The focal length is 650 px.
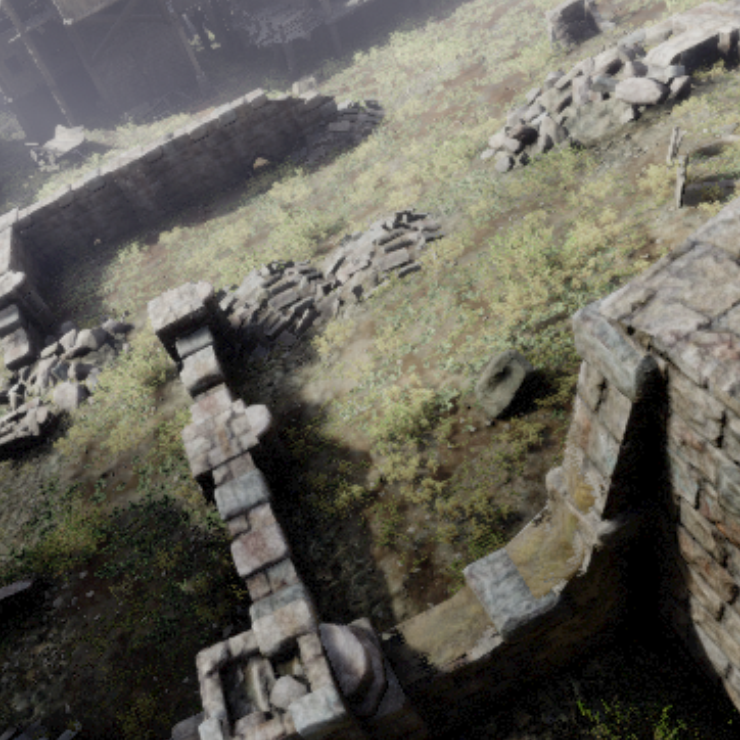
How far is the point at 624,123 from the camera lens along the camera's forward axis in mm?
15802

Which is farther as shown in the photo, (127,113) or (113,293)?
(127,113)

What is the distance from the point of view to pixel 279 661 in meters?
6.81

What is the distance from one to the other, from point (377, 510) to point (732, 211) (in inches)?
281

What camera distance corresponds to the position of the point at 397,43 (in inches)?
1154

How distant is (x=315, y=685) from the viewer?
6263 millimetres

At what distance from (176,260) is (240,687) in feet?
52.6

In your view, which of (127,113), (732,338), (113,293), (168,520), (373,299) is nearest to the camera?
(732,338)

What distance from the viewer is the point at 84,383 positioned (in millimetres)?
16170

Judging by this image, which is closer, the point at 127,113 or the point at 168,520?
the point at 168,520

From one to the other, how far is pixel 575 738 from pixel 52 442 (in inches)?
485

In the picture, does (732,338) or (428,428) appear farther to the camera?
(428,428)

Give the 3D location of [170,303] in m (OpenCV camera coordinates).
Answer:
(-4.75, -1.57, 14.83)

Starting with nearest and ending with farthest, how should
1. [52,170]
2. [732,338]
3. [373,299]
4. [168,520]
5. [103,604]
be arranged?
[732,338]
[103,604]
[168,520]
[373,299]
[52,170]

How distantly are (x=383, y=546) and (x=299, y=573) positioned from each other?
4.78 ft

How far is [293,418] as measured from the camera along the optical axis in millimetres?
13591

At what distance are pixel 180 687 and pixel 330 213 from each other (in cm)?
1407

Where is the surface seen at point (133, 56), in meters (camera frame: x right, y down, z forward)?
(-12.79, -16.95, 33.24)

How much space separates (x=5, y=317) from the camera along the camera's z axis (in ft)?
57.8

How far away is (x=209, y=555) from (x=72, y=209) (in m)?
15.7

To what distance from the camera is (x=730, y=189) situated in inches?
510

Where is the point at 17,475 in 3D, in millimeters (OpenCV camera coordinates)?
(-8263, 2476, 14164)

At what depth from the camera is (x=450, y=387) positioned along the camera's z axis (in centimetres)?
1222
